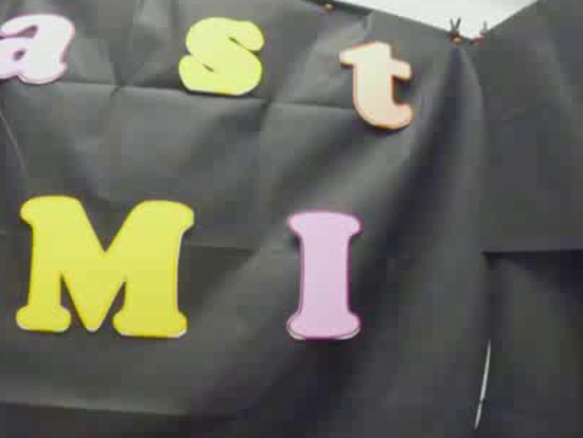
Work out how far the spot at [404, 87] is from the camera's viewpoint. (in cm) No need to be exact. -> 114 cm
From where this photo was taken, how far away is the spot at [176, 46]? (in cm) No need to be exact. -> 102 cm
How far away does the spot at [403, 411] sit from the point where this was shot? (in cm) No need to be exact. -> 94 cm
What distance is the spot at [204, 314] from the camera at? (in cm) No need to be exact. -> 89 cm
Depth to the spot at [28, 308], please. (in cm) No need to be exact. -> 80 cm
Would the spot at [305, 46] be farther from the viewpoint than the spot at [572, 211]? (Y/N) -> Y
